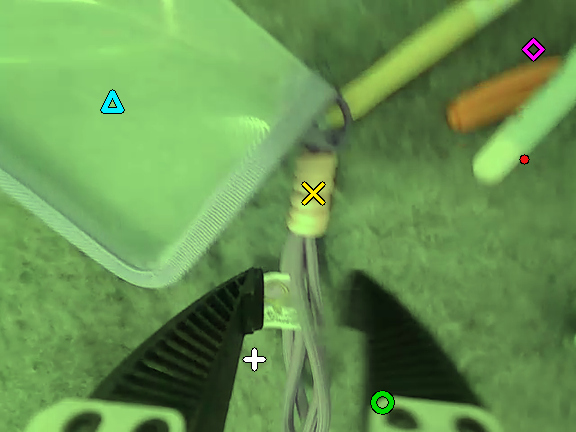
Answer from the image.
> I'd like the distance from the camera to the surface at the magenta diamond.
roughly 6.1 inches
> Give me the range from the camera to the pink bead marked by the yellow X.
roughly 6.6 inches
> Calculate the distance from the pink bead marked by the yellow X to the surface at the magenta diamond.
roughly 4.0 inches
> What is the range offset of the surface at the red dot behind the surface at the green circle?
roughly 3.5 inches
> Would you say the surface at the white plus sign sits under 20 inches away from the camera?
yes
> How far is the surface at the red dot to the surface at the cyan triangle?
roughly 6.8 inches
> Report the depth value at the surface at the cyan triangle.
roughly 6.9 inches
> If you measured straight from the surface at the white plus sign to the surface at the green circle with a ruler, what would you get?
roughly 5.2 inches
